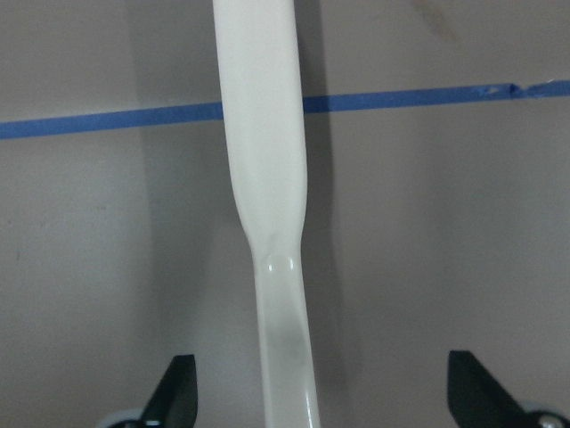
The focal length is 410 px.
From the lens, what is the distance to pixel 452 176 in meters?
0.257

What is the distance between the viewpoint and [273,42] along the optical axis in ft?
0.643

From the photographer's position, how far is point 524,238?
0.853 ft

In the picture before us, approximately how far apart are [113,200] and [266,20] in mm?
137

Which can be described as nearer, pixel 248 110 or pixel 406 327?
pixel 248 110

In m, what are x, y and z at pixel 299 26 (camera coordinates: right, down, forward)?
(0.007, -0.115, 0.252)

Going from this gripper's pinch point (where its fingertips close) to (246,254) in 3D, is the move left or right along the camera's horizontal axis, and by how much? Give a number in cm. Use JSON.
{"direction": "left", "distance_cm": 3.8}

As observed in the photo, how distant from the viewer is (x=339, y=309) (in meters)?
0.256

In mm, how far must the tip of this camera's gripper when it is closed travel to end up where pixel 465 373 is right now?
53

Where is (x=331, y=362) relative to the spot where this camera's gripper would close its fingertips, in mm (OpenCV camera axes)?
(15, 34, 96)

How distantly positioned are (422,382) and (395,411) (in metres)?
0.024

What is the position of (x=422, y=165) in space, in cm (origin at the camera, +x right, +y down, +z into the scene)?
(8.4, -3.1, 25.6)

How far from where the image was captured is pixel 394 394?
259 mm

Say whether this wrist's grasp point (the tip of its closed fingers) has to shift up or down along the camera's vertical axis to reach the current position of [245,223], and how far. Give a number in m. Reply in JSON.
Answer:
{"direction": "up", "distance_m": 0.054}

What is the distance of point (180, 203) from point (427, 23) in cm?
18.8

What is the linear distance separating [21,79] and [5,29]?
0.103 feet

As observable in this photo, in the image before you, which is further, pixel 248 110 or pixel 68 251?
pixel 68 251

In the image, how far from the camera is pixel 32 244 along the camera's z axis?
0.248 m

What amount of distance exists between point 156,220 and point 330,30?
0.157 m

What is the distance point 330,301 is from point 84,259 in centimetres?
15.2

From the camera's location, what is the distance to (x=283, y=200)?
196 millimetres

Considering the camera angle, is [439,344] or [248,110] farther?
[439,344]

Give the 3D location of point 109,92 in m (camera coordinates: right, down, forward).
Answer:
(-0.107, -0.074, 0.248)

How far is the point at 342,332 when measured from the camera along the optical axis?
0.256m

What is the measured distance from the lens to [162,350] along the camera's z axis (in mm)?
252
